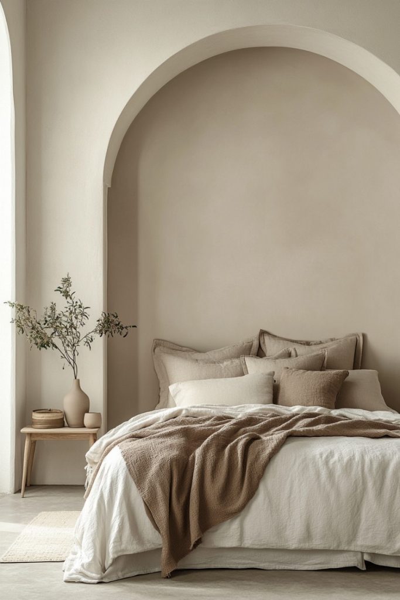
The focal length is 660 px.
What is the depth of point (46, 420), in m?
4.617
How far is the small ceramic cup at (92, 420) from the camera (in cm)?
460.2
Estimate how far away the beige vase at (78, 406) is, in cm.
466.8
